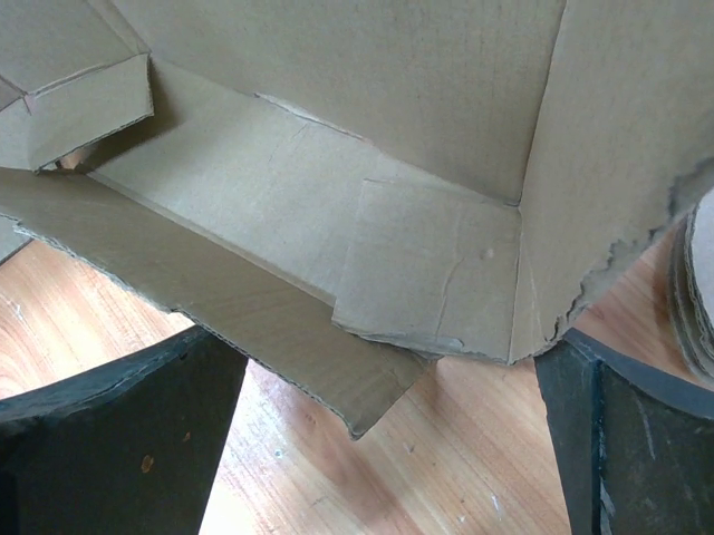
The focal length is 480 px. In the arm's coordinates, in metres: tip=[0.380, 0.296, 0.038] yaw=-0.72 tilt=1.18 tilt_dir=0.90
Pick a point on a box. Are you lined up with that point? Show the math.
Box: pixel (388, 173)
Where the gripper would land if lowered straight down: (390, 322)
Gap right in the image: about -0.001 m
Gap up in the image: about 0.053 m
Image right, in the arm's axes = (cos(yaw), sin(yaw)) = (cos(-0.72), sin(-0.72)) = (0.752, -0.659)
Image up, in the arm's axes = (-sin(yaw), cos(yaw)) = (0.659, 0.752)
Move = gap right * image right + gap up * image up = -0.001 * (0.752, -0.659) + 0.053 * (0.659, 0.752) = (0.034, 0.041) m
Target = tip + move = (0.380, 0.296) + (0.034, 0.041) = (0.414, 0.337) m
Length of the move = sqrt(0.034^2 + 0.041^2) = 0.053 m
Lined up (within 0.02 m)? 0.053 >= 0.02, so no
